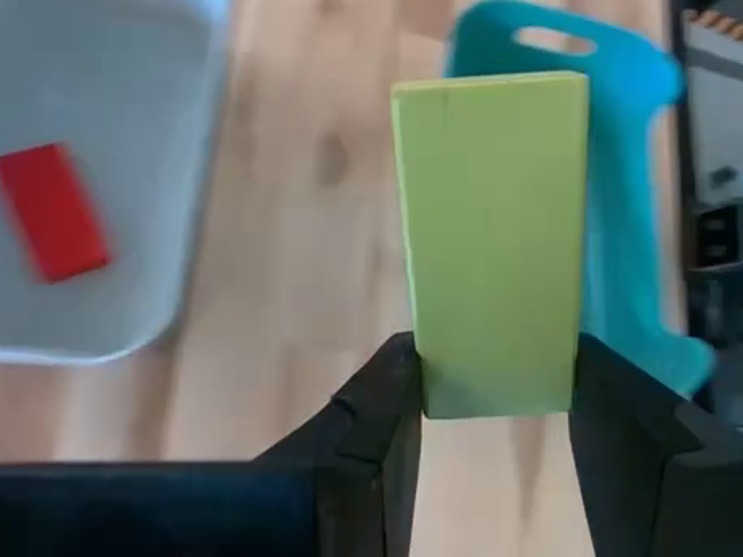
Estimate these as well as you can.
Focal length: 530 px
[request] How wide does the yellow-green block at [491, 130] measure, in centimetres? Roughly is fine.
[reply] Around 3 centimetres across.
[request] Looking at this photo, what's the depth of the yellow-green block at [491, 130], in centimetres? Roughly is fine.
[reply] Around 8 centimetres.
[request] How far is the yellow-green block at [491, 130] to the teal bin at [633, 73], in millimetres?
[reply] Best guess: 272 millimetres.
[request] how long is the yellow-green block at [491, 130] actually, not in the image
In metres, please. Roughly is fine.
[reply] Best guess, 0.06 metres.
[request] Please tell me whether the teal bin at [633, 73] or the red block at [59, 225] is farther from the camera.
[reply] That's the teal bin.
